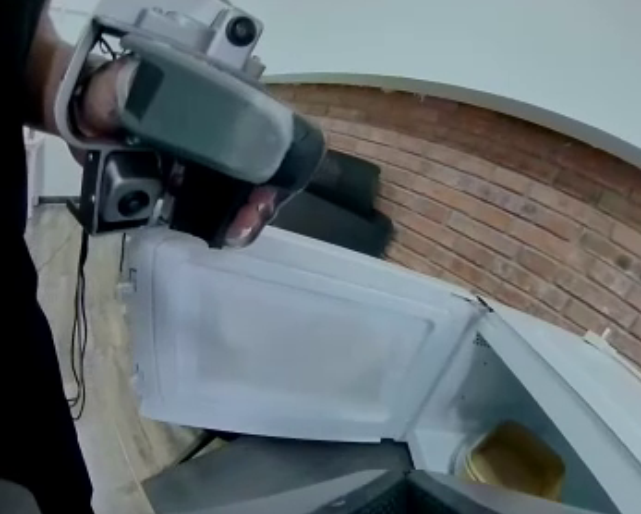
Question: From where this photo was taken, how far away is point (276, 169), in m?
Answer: 0.093

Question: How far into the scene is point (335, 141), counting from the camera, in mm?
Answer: 1170

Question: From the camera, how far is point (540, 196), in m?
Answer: 0.606

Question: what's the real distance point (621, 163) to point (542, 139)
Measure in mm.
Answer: 222

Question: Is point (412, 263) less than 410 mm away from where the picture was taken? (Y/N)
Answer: N.

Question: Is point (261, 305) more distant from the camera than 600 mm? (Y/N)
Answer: N.

